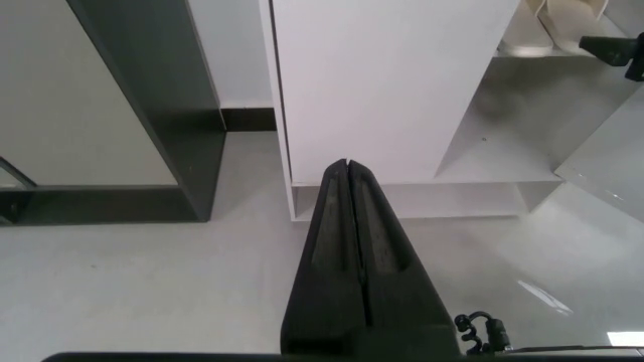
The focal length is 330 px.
**So how much further back is the floor @ [151, 272] than pixel [596, 112], then in centimeters?**
Roughly 11.5 centimeters

**Which one is closer up, pixel [641, 231] or pixel [617, 102]?**
Pixel [617, 102]

**depth from camera for pixel [230, 240]
Use centimeters.**
Roughly 61.8 centimeters

**How far off is pixel [246, 64] from the floor @ [151, 272] in centimeters?**
Roughly 42.4 centimeters

**Give me the range from the camera to pixel [246, 64]. Use centimeters.**
Roughly 64.3 centimeters

**what depth is pixel [454, 204] at
Use centimeters.**
Roughly 64.7 centimeters

**how far is it pixel [454, 204] to pixel [617, 102]
Use centimeters.**
Roughly 29.1 centimeters

**Range to pixel [90, 312] in centimeters?**
Roughly 54.7 centimeters

